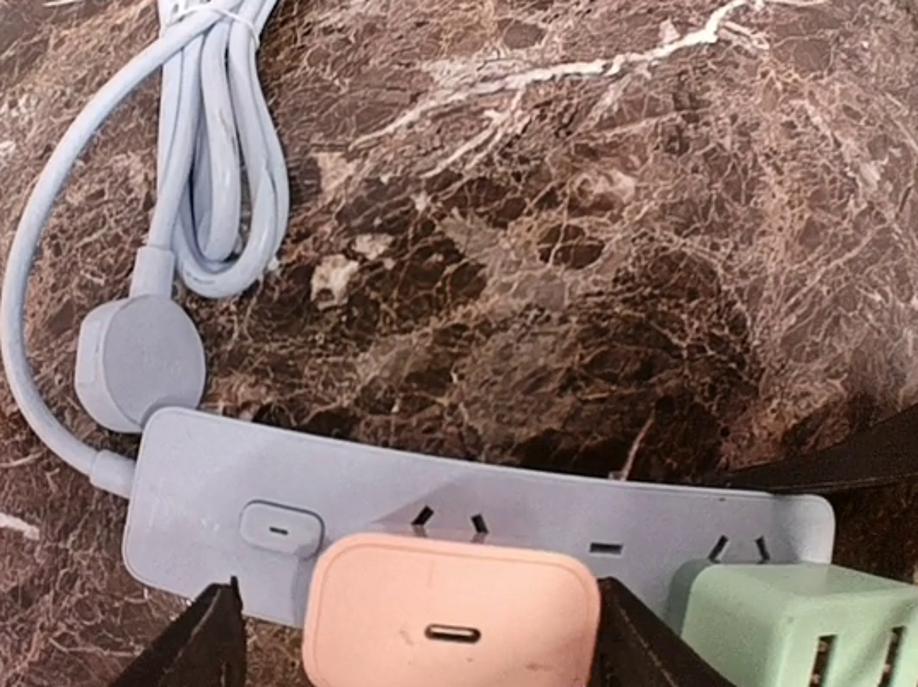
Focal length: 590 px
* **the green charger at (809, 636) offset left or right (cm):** right 6.1
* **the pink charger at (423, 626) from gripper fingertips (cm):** 2.1
